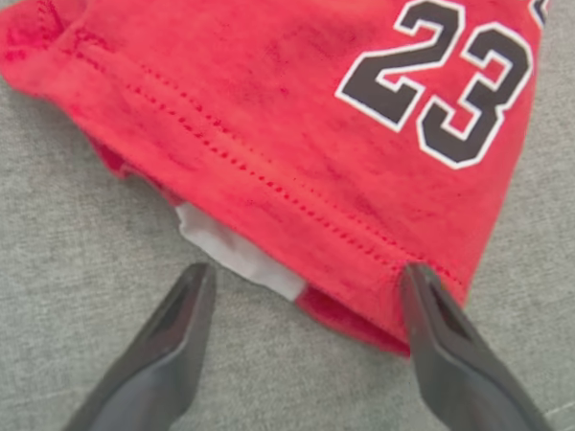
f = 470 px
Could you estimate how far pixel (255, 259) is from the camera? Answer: Approximately 0.112m
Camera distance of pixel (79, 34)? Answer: Approximately 0.107m
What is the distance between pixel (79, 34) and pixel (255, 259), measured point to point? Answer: Approximately 0.065m
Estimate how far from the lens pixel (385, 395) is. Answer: Approximately 0.110m
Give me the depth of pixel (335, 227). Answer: Approximately 0.107m
